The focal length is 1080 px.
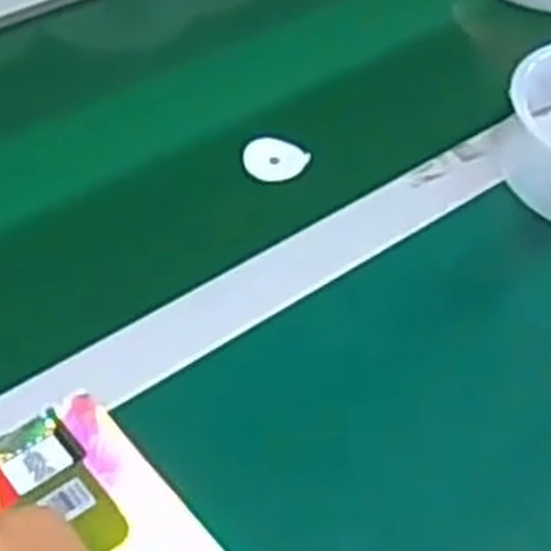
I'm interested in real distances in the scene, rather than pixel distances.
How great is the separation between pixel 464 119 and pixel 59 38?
0.39 meters

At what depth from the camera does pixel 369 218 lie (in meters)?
0.65

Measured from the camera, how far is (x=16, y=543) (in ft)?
1.39

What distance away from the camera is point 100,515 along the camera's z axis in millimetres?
508

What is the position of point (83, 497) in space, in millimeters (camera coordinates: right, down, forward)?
(-90, 103, 513)

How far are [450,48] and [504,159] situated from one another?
8.49 inches

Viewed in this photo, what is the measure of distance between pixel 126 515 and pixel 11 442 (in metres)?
0.07

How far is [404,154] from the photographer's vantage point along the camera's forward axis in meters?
0.72

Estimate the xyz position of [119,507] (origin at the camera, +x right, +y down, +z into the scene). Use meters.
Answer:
(-0.072, 0.107, 0.511)

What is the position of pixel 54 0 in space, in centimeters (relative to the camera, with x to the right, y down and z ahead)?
(-16.6, -20.6, 79.8)

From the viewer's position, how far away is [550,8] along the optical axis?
2.821 feet

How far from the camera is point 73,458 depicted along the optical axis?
525 millimetres

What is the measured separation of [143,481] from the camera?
0.52 metres

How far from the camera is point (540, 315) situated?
60.8 cm

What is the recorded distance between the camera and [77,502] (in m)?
0.51

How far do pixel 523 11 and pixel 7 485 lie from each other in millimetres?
585
